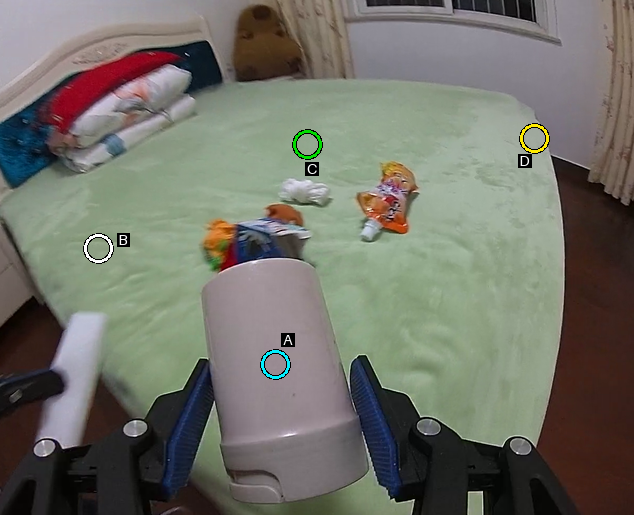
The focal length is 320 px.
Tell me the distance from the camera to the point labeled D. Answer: 70.3 cm, roughly.
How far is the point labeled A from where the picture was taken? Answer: 8.8 cm.
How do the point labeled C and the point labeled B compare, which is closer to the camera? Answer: The point labeled B, it seems.
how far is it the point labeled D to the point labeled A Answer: Around 94.5 cm.
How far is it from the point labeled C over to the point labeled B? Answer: ~50.9 cm
